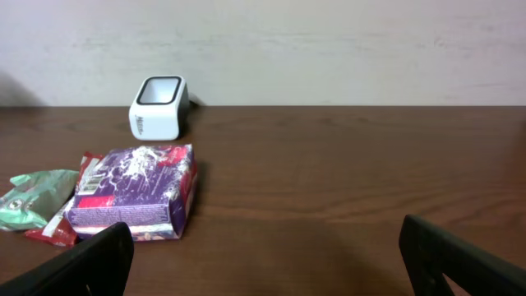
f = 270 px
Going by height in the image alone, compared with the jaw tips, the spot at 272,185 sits higher.
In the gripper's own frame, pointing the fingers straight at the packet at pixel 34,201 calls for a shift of 26 cm to the left and 11 cm down.
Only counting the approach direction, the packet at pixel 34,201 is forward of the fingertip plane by 17 cm.
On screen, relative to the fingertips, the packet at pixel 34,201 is higher.
